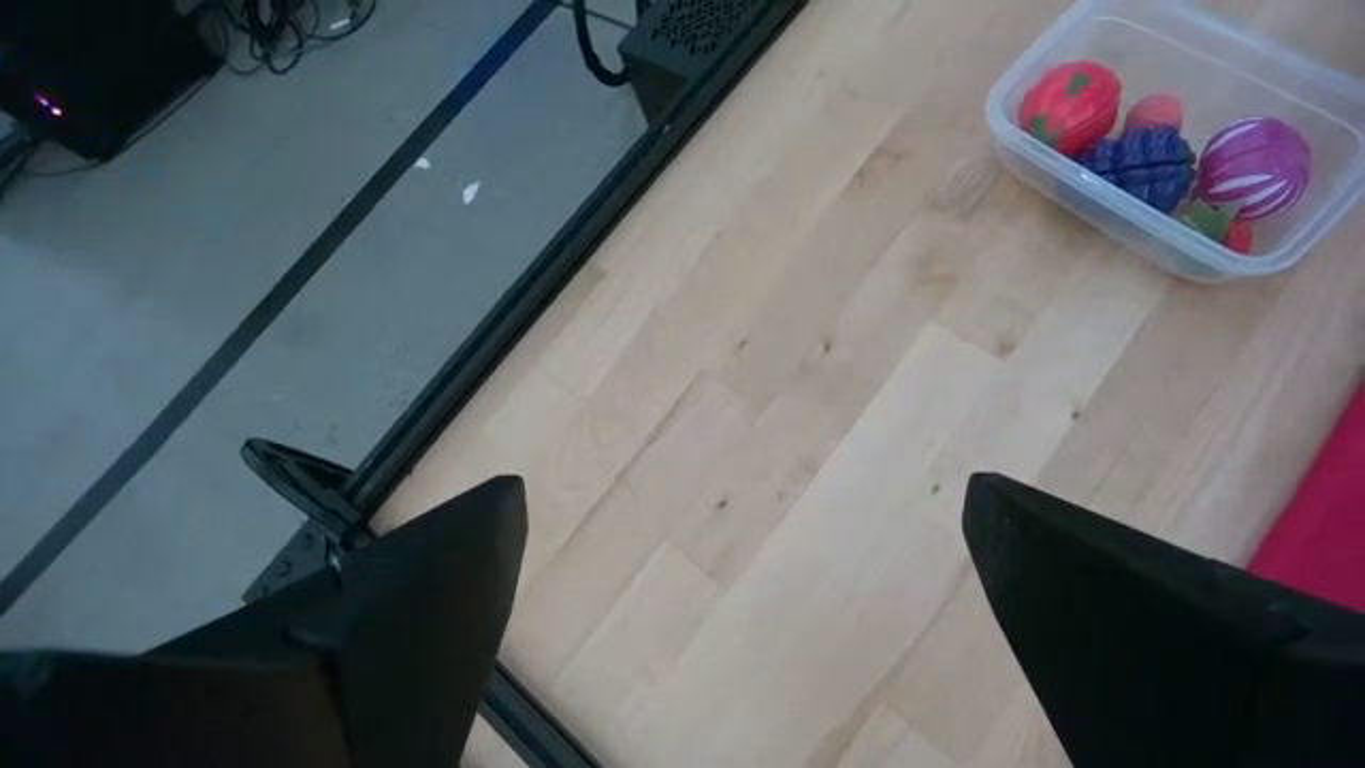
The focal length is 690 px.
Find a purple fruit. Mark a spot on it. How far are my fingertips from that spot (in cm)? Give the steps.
Where the fingertips would meet: pixel (751, 512), depth ≈ 11.0 cm
Purple fruit: pixel (1259, 152), depth ≈ 34.8 cm
Ahead = object depth - fingertip depth = 34.8 - 11.0 = 23.8 cm
Right of the fingertips ≈ 28.1 cm
Down from the fingertips ≈ -14.1 cm
Straight-line distance = √(ahead² + right² + down²) = √(23.8² + 28.1² + (-14.1)²) = 39.4 cm
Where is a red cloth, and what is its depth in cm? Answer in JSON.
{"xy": [1310, 555], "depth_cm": 32.3}
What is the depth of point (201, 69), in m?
1.981
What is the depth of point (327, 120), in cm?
179.5
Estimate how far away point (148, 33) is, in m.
1.852
